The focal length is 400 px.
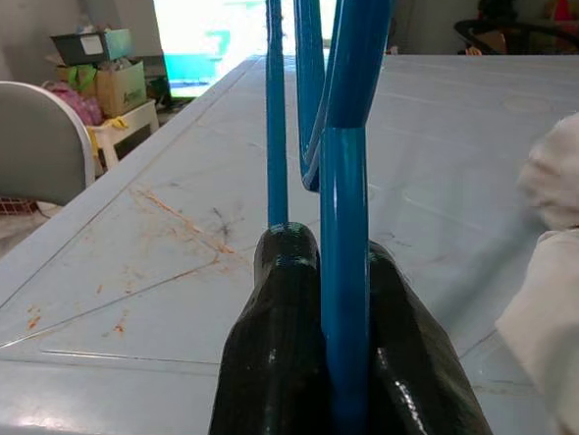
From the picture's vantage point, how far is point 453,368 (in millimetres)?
56

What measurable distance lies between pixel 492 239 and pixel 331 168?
0.675ft

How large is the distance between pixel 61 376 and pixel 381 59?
17.2cm

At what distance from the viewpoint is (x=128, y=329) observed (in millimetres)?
185

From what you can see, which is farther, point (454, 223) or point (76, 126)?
point (76, 126)

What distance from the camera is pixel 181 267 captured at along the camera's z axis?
226 mm

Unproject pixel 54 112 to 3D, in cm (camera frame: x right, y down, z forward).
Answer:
(-34.6, -15.5, 59.0)

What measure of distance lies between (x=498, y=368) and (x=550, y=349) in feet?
0.099

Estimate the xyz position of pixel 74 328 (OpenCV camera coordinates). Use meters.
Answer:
(-0.101, 0.052, 0.186)

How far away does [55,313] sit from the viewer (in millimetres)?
195

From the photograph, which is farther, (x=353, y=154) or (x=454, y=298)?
(x=454, y=298)

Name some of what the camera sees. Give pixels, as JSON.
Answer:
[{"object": "blue hanger", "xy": [344, 182]}]

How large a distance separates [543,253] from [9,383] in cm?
22.5

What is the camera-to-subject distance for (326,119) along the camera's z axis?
63 millimetres

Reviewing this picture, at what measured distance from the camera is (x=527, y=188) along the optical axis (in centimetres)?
23.1

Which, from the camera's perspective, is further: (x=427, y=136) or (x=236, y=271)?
(x=427, y=136)

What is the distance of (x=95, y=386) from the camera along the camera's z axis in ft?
0.513

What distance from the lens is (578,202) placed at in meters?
0.202
